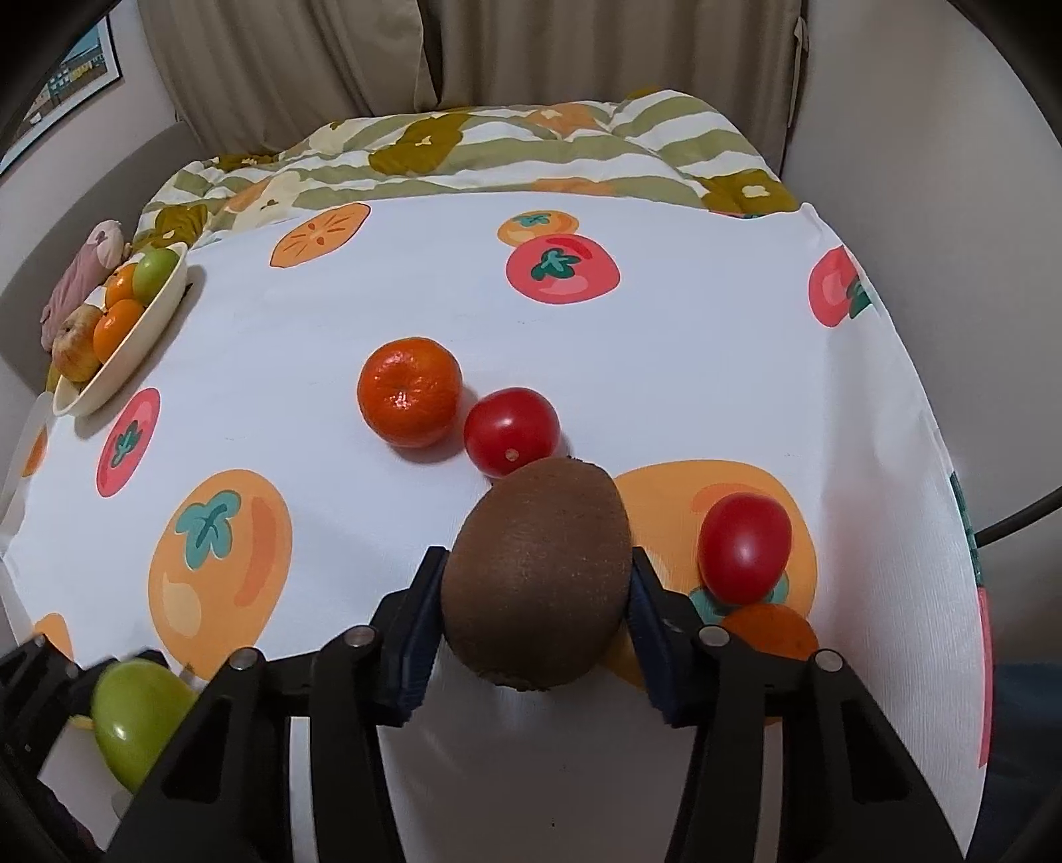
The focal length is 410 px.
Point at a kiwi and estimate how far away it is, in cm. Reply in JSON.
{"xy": [536, 576], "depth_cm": 9.0}
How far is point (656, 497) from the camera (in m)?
0.136
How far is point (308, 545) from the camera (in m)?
0.135
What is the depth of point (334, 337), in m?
0.185
